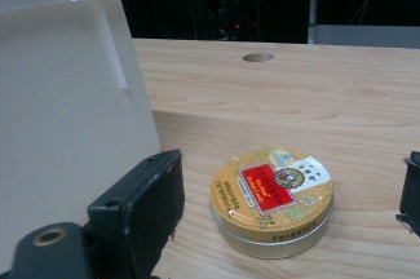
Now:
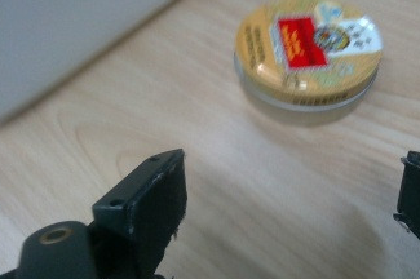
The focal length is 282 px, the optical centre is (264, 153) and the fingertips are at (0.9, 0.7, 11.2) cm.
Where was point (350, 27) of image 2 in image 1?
[302, 166]
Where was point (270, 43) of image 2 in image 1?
[241, 191]
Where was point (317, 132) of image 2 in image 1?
[299, 261]
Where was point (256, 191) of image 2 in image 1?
out of view
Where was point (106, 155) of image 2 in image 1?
out of view
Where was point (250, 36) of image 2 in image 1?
[222, 189]
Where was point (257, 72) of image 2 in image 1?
[235, 218]
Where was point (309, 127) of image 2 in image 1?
[291, 257]
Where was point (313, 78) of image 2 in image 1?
[284, 214]
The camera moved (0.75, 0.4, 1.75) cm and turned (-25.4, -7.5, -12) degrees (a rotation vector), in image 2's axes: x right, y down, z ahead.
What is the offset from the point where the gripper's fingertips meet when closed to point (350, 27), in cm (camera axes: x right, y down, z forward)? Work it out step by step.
Match in image 1: (302, 166)
Lens distortion: small
With the camera's turn undone = (302, 166) rotated by (25.4, 7.5, 12) degrees = (355, 47)
Parallax in y = 47 - 27 = 20 px
Pixels from centre = 47 - 153 = -106 px
Depth = (focal length * move down - pixels from centre * move ahead) / parallax = (282 * 0.4 - (-106) * 1.75) / 20 = (112.8 - (-185.5)) / 20 = 298.3 / 20 = 14.9 cm
Right of the camera = (x - centre x) * depth / focal length = (350 - 264) * 14.9 / 282 = 4.5 cm
Down from the camera = (y - centre y) * depth / focal length = (27 - 153) * 14.9 / 282 = -6.7 cm
Offset = (right, down, depth) - fingertips = (4.5, -6.7, 14.9) - (0.9, 0.7, 11.2) = (3.6, -7.4, 3.7) cm
Would the fingertips close on that exact spot? no
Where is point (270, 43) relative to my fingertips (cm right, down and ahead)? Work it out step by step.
Match in image 1: (241, 191)
Lens distortion: small
With the camera's turn undone = (241, 191) rotated by (25.4, 7.5, 12) degrees = (284, 62)
Parallax in y = 62 - 43 = 19 px
Pixels from centre = 62 - 153 = -91 px
Depth = (focal length * move down - pixels from centre * move ahead) / parallax = (282 * 0.4 - (-91) * 1.75) / 19 = (112.8 - (-159.25)) / 19 = 272.05 / 19 = 14.3 cm
Right of the camera = (x - centre x) * depth / focal length = (270 - 264) * 14.3 / 282 = 0.3 cm
Down from the camera = (y - centre y) * depth / focal length = (43 - 153) * 14.3 / 282 = -5.6 cm
Offset = (right, down, depth) - fingertips = (0.3, -5.6, 14.3) - (0.9, 0.7, 11.2) = (-0.6, -6.3, 3.1) cm
Would the fingertips close on that exact spot? no
